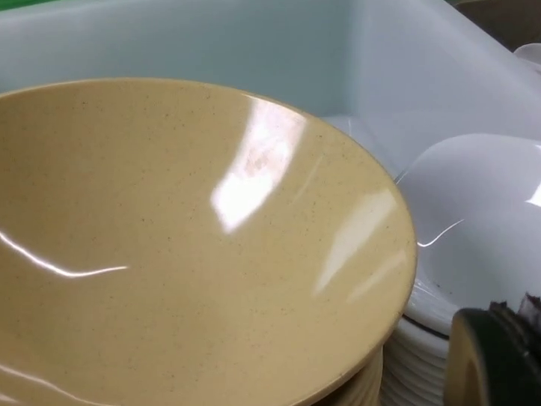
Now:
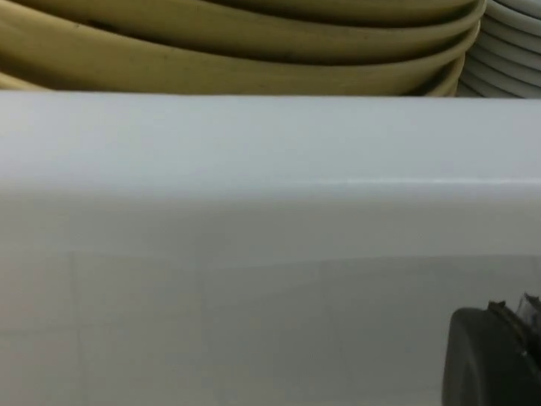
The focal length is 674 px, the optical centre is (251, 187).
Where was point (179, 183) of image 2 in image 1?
out of view
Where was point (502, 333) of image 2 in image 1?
on the gripper
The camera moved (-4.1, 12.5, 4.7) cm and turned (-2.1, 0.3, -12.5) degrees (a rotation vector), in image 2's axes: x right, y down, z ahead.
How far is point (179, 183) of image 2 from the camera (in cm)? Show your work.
Same point in image 1: out of view, so can't triangulate
Depth by eye ≈ 11.3 cm
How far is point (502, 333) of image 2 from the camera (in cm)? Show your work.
Same point in image 1: it moves with the camera, so can't triangulate
Depth by eye ≈ 10.2 cm
